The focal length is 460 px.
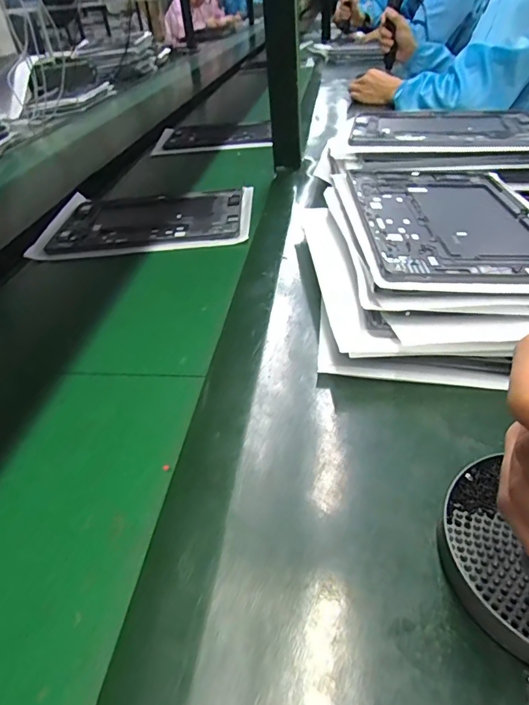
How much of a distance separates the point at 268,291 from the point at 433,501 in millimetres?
251

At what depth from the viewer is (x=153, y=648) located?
0.705 ft

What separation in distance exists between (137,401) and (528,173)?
0.536 meters

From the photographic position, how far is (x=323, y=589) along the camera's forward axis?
0.234 m

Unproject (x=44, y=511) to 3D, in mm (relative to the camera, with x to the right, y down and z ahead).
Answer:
(-142, 103, 295)

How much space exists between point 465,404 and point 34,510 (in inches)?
12.09

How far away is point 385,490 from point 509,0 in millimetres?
936

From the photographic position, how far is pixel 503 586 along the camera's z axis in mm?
230

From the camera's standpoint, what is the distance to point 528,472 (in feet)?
0.548

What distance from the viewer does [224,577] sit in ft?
0.779

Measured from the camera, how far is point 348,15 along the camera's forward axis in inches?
71.88

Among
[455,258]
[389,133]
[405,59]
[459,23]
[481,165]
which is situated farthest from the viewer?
[459,23]

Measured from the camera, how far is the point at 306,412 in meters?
0.331

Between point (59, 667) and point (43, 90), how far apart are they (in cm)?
140.7

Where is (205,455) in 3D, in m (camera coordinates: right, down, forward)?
(-0.040, 0.070, 0.309)

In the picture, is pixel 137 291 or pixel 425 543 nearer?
pixel 425 543

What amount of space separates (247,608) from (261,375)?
170 millimetres

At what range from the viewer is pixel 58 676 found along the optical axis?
0.221 metres

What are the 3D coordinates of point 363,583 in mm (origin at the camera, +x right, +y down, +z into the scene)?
(52, 120, 237)

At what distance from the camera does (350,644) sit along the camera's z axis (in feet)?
0.707

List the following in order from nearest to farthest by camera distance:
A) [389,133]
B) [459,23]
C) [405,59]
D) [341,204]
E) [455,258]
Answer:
[455,258], [341,204], [389,133], [405,59], [459,23]

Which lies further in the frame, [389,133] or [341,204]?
[389,133]

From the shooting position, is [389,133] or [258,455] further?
[389,133]
